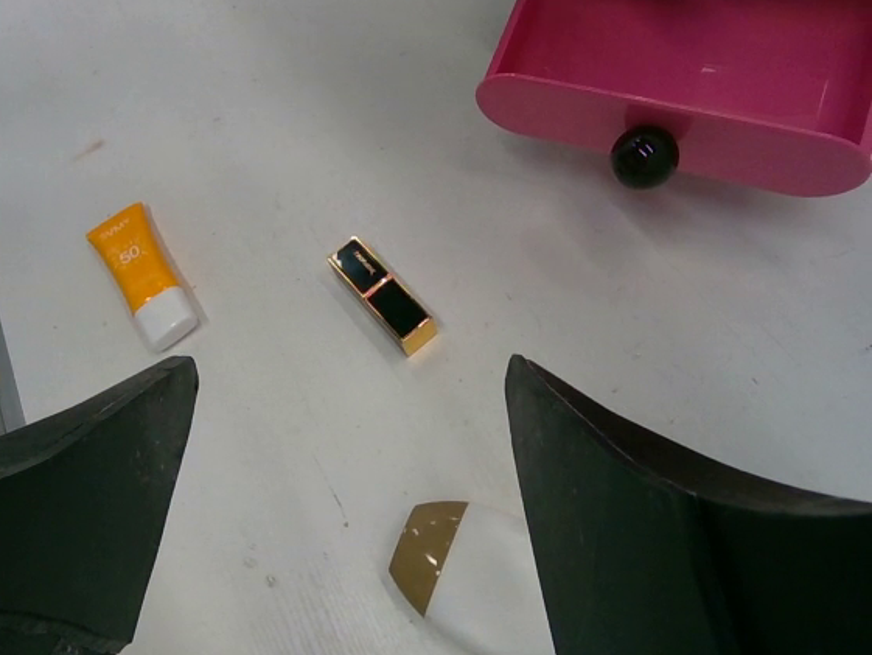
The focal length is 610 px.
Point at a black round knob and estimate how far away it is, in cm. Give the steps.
Pixel: (645, 153)
Endpoints: (611, 157), (678, 157)
Size in the image = 678 - 611 = 67 px
Physical size ≈ 2.9 cm
Depth = focal length * physical size / size in the image = 610 * 2.9 / 67 = 26.4 cm
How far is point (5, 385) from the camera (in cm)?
40.4
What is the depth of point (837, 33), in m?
0.298
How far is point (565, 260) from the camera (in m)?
0.358
